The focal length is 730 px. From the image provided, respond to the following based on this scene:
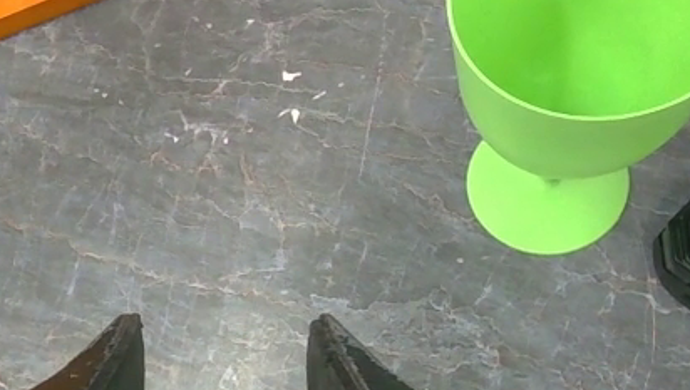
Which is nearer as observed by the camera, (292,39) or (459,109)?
(459,109)

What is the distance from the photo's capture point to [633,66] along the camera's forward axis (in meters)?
0.299

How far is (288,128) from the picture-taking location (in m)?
0.411

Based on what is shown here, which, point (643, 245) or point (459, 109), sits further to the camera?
point (459, 109)

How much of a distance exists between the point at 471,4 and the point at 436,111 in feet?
0.495

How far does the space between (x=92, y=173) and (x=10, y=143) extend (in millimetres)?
67

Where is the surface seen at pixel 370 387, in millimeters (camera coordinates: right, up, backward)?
(3, -27, -102)

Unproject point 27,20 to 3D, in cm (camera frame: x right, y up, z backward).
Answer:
(-20.8, 11.5, -45.8)

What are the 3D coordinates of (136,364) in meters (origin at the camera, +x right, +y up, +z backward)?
(-0.037, -0.030, -0.123)

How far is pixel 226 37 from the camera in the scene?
437 mm

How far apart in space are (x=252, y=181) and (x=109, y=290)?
10.2 centimetres

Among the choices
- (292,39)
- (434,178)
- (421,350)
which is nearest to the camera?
(421,350)

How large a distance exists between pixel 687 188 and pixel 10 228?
36.8 centimetres

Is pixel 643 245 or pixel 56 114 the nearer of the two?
pixel 643 245

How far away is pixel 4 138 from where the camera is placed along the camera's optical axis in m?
0.443

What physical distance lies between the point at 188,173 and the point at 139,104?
59mm

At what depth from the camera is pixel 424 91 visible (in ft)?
1.329

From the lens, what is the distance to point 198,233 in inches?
15.74

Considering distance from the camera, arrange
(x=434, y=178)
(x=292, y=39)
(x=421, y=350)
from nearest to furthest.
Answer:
1. (x=421, y=350)
2. (x=434, y=178)
3. (x=292, y=39)

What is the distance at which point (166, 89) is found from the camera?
43.3cm

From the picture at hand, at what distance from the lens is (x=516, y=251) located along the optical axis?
36.9 centimetres

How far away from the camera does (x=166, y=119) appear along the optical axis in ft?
1.398

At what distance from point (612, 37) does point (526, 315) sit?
13.3cm
